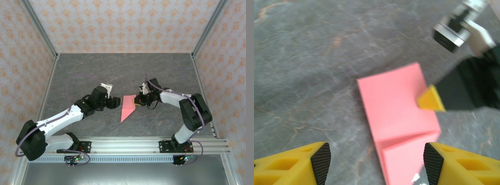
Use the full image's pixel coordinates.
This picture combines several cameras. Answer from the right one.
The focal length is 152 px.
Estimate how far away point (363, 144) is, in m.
0.220
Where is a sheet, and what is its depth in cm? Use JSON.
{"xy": [396, 104], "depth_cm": 22.0}
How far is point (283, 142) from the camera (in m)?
0.186
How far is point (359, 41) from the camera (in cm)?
27.4
